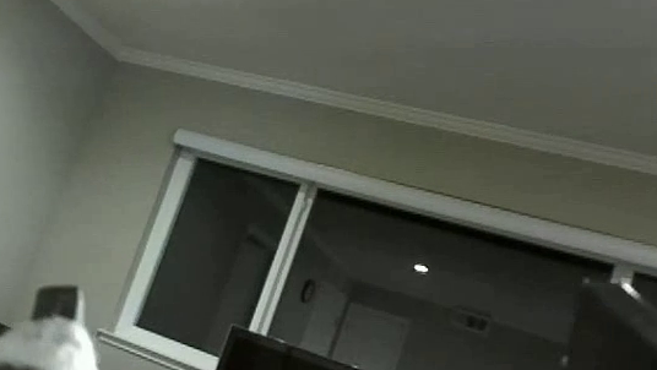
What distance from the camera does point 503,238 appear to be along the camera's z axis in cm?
465.2

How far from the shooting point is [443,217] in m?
4.493

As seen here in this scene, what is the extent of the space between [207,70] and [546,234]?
73.08 inches

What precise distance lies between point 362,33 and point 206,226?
1.536 m

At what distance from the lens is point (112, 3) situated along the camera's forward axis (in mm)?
4174

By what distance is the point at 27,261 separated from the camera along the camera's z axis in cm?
463.2

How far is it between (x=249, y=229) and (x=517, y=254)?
133.5cm

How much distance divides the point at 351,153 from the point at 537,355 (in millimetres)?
1317

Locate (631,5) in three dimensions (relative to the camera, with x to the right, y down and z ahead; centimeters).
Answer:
(91.9, -55.3, 305.4)

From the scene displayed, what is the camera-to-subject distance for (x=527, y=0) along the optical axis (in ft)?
10.423

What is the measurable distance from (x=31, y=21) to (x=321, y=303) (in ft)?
6.703

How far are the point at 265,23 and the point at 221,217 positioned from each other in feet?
4.184

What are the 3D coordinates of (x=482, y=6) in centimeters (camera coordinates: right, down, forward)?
(51.0, -61.1, 328.7)

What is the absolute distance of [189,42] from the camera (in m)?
4.363

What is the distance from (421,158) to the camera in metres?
4.572

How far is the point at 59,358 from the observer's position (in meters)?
0.125

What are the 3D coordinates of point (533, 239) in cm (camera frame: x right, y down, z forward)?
(92.9, 26.0, 441.7)

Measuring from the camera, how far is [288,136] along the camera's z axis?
4.718m
